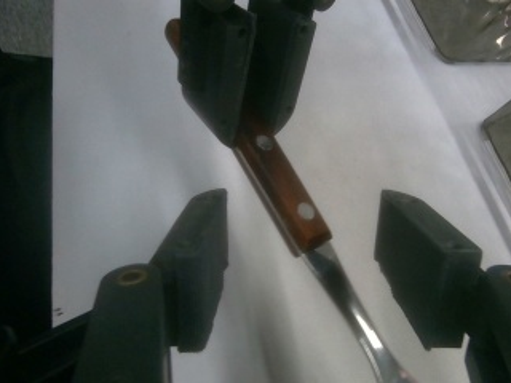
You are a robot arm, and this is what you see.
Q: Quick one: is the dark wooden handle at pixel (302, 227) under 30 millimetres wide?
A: yes
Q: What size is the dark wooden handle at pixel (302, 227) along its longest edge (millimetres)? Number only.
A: 46
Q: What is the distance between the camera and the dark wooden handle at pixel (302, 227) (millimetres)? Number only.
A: 102
